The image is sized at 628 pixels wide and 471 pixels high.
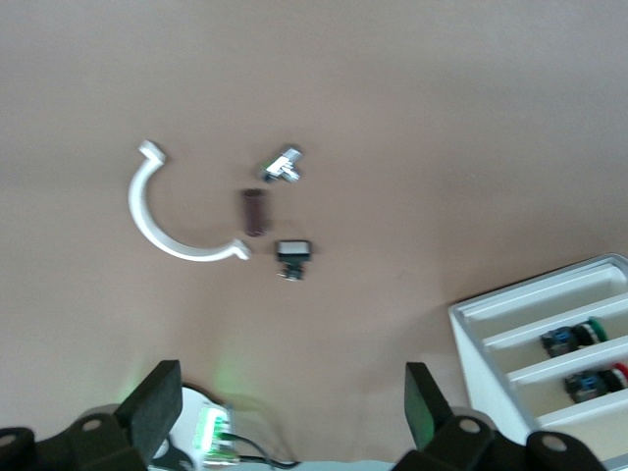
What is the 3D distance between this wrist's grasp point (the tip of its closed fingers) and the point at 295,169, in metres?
0.381

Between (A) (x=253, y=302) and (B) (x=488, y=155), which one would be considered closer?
(B) (x=488, y=155)

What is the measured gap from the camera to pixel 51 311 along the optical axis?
23.53 inches

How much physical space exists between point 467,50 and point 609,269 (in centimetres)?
42.5

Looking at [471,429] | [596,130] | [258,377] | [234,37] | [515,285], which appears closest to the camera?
[471,429]

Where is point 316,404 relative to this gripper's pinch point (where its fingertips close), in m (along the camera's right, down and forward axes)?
(0.009, 0.263, 0.583)

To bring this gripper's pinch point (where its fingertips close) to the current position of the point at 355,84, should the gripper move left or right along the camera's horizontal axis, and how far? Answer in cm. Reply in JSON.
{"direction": "right", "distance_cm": 5.8}

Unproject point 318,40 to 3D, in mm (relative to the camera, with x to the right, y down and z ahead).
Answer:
(2, -231, 440)

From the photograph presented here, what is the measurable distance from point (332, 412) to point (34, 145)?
670 mm

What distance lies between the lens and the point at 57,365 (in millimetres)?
653

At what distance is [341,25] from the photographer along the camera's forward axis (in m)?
0.434

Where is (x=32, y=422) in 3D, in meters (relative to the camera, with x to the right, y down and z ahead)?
(-0.540, 0.347, 0.717)

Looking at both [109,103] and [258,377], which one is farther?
[258,377]

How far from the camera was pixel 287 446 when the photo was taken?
80.6 centimetres

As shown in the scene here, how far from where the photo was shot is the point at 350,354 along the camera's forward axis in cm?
68.6

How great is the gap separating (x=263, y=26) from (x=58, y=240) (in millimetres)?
410

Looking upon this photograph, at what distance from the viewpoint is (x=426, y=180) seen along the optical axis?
533 millimetres

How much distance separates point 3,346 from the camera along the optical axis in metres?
0.625

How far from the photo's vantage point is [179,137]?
482mm

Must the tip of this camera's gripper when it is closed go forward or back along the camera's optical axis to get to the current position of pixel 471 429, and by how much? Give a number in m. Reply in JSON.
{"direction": "back", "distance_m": 0.061}

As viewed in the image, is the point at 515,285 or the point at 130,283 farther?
the point at 515,285

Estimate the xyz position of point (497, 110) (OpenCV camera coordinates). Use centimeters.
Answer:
(23.5, -16.9, 49.3)

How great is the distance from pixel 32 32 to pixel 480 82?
522 millimetres

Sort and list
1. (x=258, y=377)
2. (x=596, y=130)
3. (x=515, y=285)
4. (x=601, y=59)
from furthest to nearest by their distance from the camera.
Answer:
(x=258, y=377), (x=515, y=285), (x=596, y=130), (x=601, y=59)

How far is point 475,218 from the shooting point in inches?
22.39

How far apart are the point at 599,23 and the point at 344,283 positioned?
46.7 cm

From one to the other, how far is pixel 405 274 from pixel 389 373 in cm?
22.5
